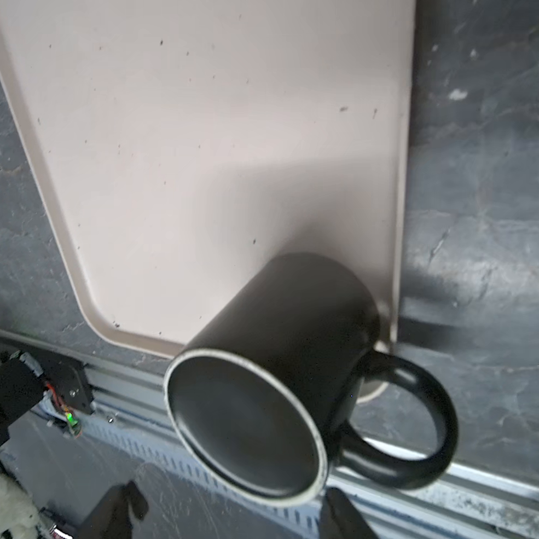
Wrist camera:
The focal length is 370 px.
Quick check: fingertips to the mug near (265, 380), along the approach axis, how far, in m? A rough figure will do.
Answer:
0.05 m more.
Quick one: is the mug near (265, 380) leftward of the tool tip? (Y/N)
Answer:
N.
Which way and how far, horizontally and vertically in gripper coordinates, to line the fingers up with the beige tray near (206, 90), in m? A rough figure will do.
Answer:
Shift 0.01 m to the left and 0.09 m up.
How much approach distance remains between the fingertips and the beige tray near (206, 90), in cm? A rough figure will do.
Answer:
Approx. 17 cm.
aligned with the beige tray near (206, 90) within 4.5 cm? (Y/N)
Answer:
N.
